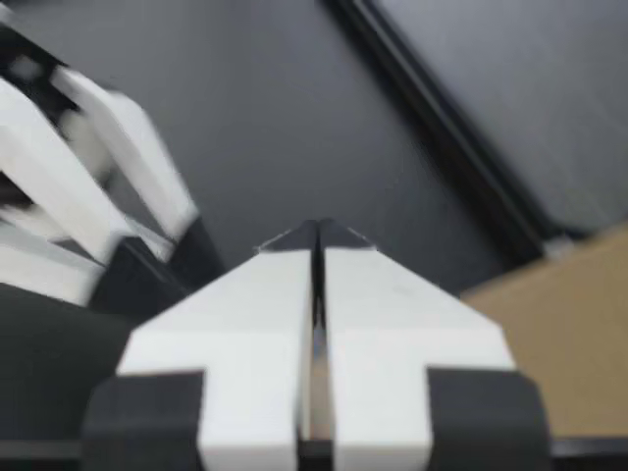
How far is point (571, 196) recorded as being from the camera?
1.306ft

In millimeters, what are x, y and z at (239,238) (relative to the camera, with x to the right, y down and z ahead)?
(-45, -4, 394)

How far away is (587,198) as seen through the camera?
39.8cm

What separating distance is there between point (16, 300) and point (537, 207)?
0.32 meters

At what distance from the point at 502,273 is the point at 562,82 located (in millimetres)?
168

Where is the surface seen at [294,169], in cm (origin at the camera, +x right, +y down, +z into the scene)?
(-1.1, -5.1, 42.4)

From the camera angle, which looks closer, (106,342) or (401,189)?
(106,342)

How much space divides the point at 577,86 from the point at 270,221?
0.25 metres

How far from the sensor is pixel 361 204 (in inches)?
16.19

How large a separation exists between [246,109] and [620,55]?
0.957 ft

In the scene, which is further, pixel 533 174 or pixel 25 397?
pixel 533 174

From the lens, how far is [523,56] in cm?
47.8

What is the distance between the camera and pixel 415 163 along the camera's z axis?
43.1 centimetres

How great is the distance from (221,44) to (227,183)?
137 millimetres

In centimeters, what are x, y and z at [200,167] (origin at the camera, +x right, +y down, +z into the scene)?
(-7.4, -5.2, 42.1)

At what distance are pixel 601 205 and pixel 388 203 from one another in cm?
13.4

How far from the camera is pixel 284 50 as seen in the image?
0.49 m

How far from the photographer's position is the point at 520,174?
40.1 centimetres

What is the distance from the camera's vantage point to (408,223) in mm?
405

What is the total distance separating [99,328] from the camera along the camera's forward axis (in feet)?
1.16

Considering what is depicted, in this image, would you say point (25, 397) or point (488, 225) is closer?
point (25, 397)
